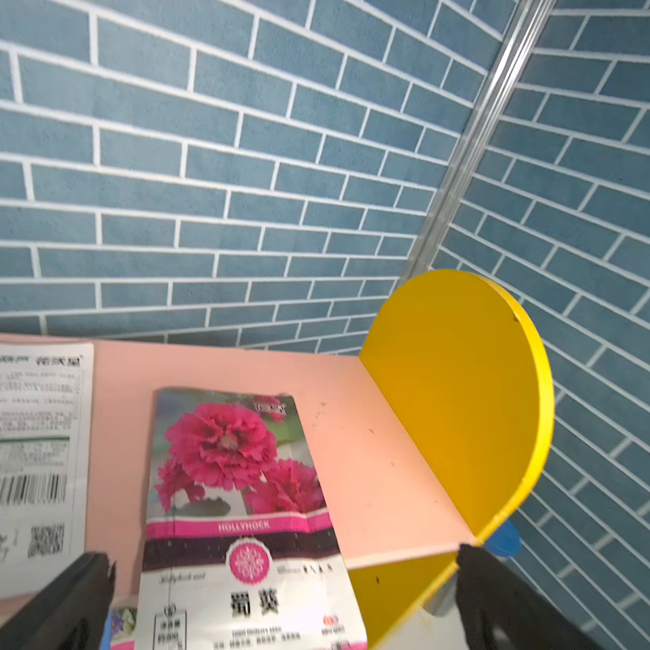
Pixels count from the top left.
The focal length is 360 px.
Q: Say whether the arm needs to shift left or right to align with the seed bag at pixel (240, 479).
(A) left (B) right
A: (A) left
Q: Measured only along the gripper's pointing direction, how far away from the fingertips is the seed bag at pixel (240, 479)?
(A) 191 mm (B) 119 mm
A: (B) 119 mm
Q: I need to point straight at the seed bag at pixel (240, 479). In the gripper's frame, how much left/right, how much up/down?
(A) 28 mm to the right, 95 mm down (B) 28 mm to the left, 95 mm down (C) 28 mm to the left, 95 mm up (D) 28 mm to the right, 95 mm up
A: (B) 28 mm to the left, 95 mm down
